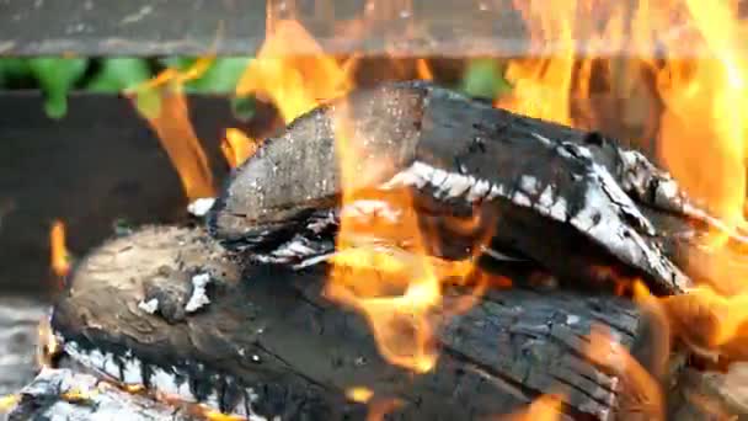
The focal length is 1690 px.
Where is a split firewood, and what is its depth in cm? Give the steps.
Pixel: (460, 179)
Endpoints: (246, 164), (741, 238)
Size in pixels = sqrt((741 - 246)^2 + (238 - 164)^2) = 501 px
Real size: about 24.0 cm
Depth = focal length * real size / size in pixels = 1690 * 24.0 / 501 = 81.0 cm
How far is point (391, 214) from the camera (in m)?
0.803
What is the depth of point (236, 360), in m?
0.825
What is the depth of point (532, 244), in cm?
80.6
